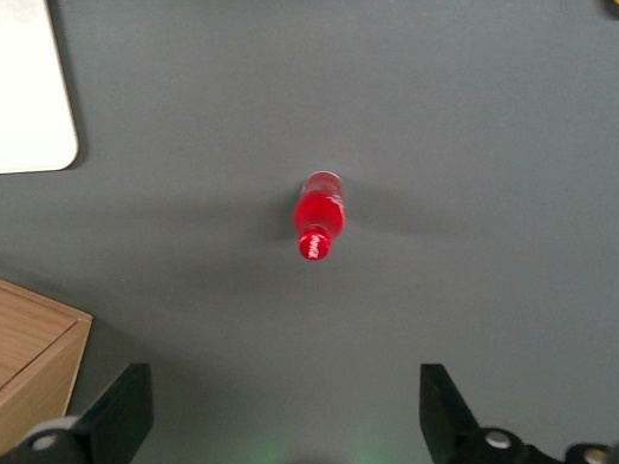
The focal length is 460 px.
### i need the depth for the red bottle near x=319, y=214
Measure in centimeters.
43.3 cm

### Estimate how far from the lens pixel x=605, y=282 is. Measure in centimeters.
58.7 cm

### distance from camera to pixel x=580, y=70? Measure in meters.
0.504 m

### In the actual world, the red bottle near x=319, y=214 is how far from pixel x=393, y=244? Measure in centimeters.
18.6 cm

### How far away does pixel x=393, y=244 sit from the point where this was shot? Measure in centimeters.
58.7 cm

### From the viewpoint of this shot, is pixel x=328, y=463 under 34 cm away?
No

